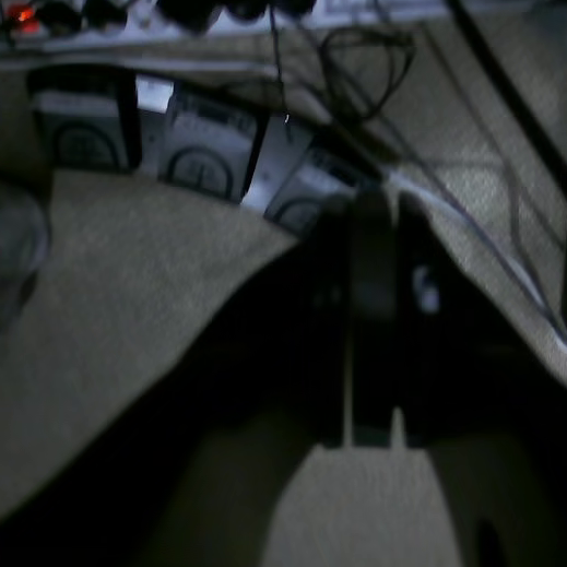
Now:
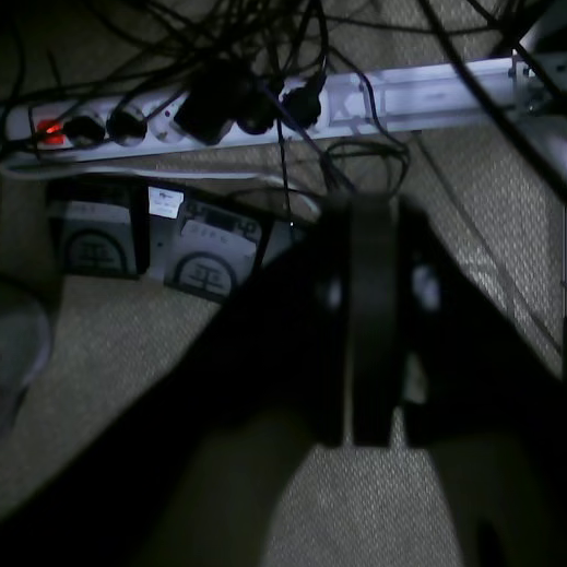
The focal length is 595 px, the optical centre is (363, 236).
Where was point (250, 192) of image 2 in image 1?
[244, 84]
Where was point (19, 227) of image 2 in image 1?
[3, 119]
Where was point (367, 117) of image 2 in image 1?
[368, 4]
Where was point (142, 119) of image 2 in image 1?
[122, 5]
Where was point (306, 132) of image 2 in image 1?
[301, 21]
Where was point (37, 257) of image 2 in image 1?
[25, 149]
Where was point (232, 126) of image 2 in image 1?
[220, 13]
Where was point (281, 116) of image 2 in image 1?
[273, 2]
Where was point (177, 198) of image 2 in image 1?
[166, 90]
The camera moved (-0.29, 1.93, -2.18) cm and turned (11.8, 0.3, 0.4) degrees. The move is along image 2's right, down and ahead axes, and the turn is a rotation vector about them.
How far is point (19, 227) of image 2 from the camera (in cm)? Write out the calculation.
Same point in image 1: (3, 119)
Lens distortion: small
Without the rotation = (3, 119) rotated by (-11.8, -0.3, -0.4) degrees = (5, 245)
Shift in y = 245 − 227 = 18 px
Pixels from centre = 245 − 236 = 9 px
Depth = (focal length × move down − pixels from centre × move ahead) / shift = (595 × 1.93 − 9 × (-2.18)) / 18 = (1148.35 − (-19.62)) / 18 = 1167.97 / 18 = 64.9 cm
